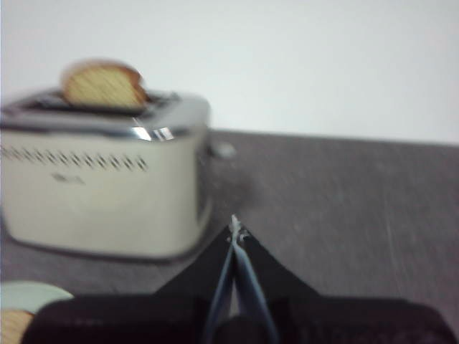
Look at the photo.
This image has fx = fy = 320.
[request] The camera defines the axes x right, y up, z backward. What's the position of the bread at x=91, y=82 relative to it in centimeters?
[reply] [-16.5, 10.2, -37.4]
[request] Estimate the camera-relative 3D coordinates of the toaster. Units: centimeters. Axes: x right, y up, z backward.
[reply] [-13.6, -1.0, -33.1]
